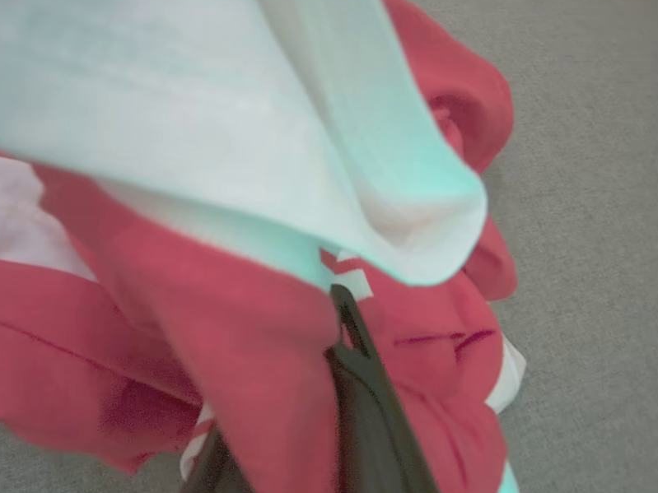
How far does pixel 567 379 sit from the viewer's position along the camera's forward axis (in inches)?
9.99

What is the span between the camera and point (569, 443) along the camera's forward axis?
242mm

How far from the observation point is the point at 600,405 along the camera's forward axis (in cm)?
25.0

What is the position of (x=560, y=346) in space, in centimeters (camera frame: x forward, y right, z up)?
(25.8, 14.0, -6.0)

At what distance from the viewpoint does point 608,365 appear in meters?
0.26

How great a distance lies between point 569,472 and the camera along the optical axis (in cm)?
23.6

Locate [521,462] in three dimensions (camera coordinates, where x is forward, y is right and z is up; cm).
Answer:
(23.0, 10.4, -11.6)

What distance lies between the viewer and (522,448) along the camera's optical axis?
0.764 ft

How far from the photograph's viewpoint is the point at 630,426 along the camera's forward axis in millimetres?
252

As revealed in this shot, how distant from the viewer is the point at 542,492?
0.23 m

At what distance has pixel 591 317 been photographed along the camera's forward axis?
0.854 feet
